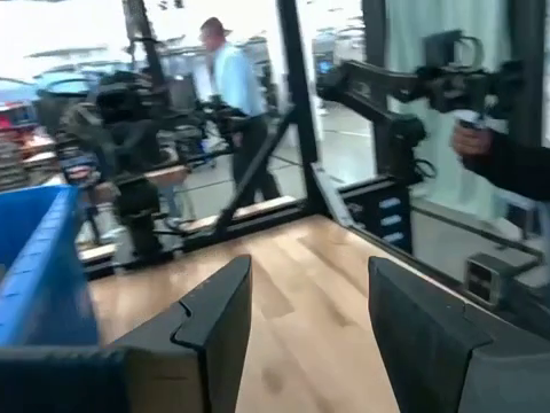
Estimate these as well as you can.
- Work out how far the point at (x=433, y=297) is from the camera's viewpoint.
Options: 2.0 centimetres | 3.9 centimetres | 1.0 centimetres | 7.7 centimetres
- 7.7 centimetres
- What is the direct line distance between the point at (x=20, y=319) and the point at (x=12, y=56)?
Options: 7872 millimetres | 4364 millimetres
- 4364 millimetres
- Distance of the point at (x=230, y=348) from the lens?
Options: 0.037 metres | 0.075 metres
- 0.075 metres
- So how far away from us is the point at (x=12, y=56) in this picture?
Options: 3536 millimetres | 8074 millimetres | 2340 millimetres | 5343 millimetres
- 3536 millimetres
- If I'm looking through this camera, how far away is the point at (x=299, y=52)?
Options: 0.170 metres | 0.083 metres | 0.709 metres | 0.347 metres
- 0.709 metres
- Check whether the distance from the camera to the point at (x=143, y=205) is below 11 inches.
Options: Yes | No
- No
